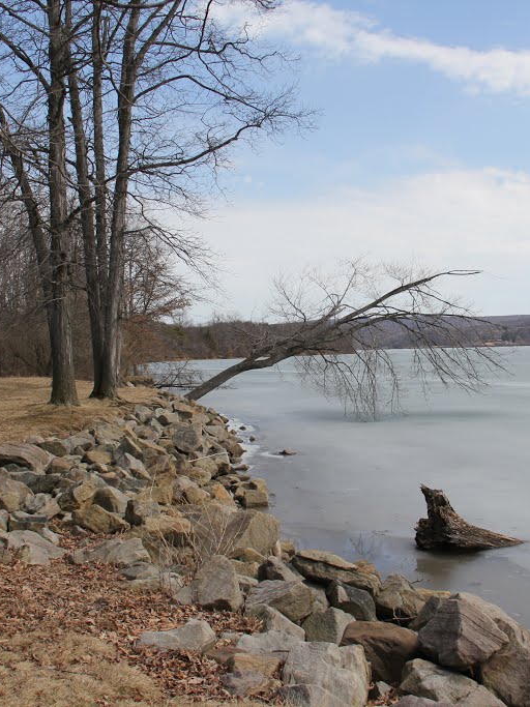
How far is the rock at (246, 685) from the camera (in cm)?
426.6
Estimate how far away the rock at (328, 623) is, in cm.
588.7
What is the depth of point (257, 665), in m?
4.520
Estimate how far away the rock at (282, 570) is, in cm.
681.6
